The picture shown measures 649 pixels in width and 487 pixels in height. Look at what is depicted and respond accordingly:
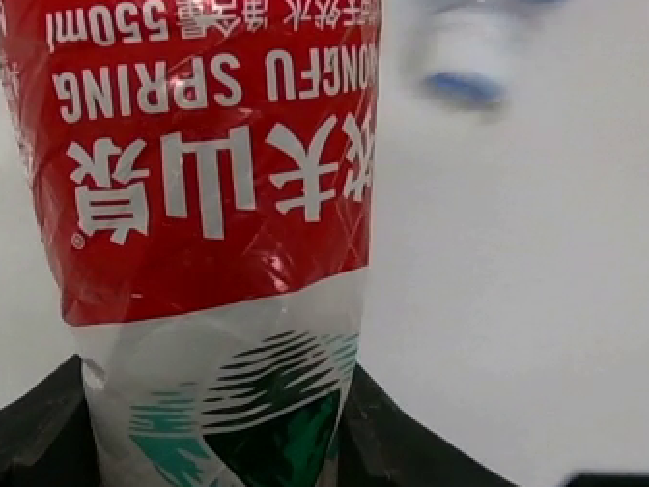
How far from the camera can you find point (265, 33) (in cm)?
9.1

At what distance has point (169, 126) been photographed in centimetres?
9.1

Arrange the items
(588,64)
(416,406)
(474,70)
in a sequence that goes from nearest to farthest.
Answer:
(474,70), (416,406), (588,64)

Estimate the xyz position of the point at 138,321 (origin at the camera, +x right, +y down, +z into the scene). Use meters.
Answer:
(-0.024, 0.010, 0.097)

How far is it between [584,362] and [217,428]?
0.250 m

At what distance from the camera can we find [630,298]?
32.8cm

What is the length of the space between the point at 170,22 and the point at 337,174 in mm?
29

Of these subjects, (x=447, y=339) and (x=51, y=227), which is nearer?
(x=51, y=227)

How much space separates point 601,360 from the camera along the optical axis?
0.324 meters

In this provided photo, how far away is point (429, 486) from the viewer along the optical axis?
0.081 metres

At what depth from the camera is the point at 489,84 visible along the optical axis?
0.254 metres

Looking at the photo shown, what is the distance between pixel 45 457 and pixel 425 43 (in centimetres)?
23.1

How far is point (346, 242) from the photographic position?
0.106 metres

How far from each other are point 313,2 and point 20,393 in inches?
7.37

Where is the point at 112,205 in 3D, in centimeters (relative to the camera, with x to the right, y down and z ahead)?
(-2.7, -0.5, 9.4)

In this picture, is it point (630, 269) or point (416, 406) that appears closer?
point (416, 406)

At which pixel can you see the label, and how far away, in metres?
(217, 99), 0.091 metres

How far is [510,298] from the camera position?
30.5 cm
